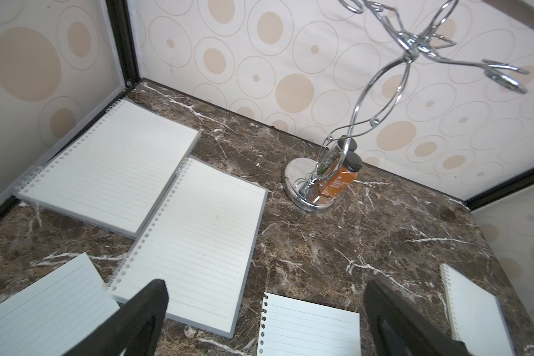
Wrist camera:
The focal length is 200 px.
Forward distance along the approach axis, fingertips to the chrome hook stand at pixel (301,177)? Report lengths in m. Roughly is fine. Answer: 0.37m in the pointing direction.
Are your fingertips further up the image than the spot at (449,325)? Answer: Yes.
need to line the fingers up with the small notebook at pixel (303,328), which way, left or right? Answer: Going by the photo, right.
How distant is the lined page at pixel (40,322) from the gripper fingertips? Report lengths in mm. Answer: Roughly 327mm.
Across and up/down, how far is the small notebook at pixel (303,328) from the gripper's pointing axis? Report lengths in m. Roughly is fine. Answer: It's 0.06m right and 0.27m down in the gripper's frame.
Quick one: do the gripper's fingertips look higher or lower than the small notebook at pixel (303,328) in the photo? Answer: In the photo, the gripper's fingertips appear higher than the small notebook at pixel (303,328).
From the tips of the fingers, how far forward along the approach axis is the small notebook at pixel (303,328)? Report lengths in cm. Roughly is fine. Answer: Around 12cm forward.
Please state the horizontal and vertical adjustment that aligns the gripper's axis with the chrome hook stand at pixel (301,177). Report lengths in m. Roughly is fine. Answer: Go 0.09m right and 0.13m down.
